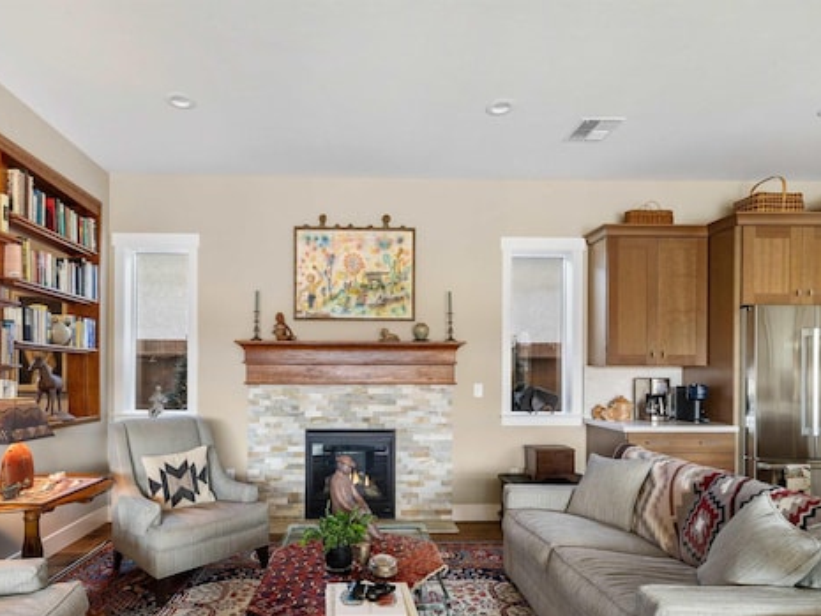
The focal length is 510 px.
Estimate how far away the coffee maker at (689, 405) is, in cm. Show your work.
Endpoints: (691, 383), (691, 422)
Physical size: about 32.8 cm
Apparent size = 422 - 383 = 39 px
Distance from the camera = focal length * physical size / apparent size = 510 * 32.8 / 39 = 428.9 cm
